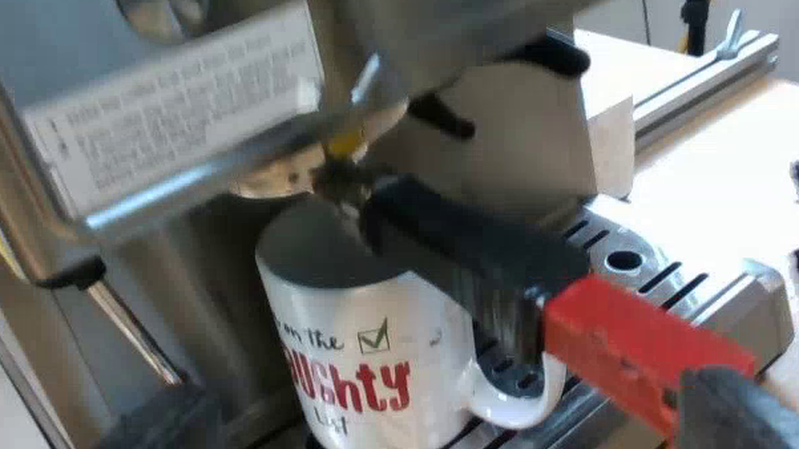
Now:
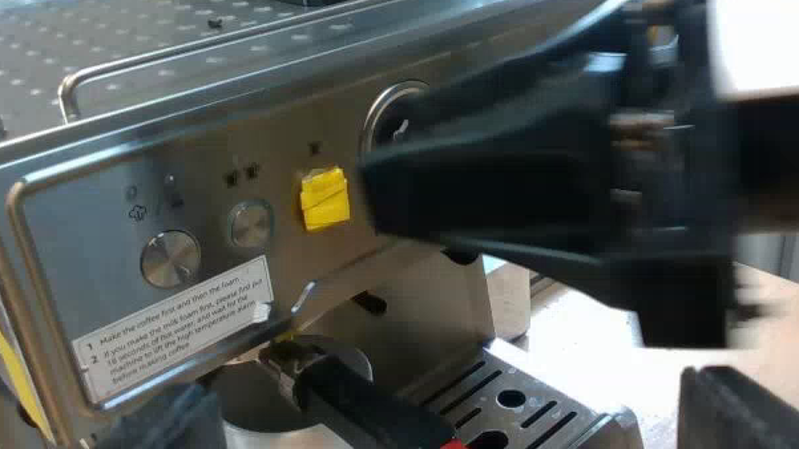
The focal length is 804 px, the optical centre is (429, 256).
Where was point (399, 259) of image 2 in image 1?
[497, 39]
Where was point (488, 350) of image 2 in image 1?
[590, 208]
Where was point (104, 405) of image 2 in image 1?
[88, 222]
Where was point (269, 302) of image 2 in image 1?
[317, 82]
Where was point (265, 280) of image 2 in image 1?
[309, 46]
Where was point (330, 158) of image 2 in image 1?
out of view
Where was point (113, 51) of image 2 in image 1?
out of view
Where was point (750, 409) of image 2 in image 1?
on the gripper
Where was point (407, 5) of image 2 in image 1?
out of view
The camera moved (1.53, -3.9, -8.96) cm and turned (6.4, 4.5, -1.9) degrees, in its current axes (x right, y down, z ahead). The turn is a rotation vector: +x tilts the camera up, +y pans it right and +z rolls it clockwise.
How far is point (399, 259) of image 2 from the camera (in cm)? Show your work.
In image 1: (497, 39)
Lens distortion: small
With the camera's turn undone = (497, 39) rotated by (-6.4, -4.5, 1.9) degrees = (438, 135)
Shift in y = 135 - 259 = -124 px
Pixels from centre = 135 - 256 = -121 px
Depth = (focal length * move down - pixels from centre * move ahead) / shift = (804 * (-3.9) - (-121) * (-8.96)) / (-124) = (-3135.6 - 1084.16) / (-124) = -4219.76 / (-124) = 34.0 cm
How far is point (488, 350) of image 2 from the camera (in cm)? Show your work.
In image 1: (590, 208)
Lens distortion: small
With the camera's turn undone = (590, 208) rotated by (-6.4, -4.5, 1.9) degrees = (525, 302)
Shift in y = 302 - 350 = -48 px
Pixels from centre = 302 - 256 = 46 px
Depth = (focal length * move down - pixels from centre * move ahead) / shift = (804 * (-3.9) - 46 * (-8.96)) / (-48) = (-3135.6 - (-412.16)) / (-48) = -2723.44 / (-48) = 56.7 cm
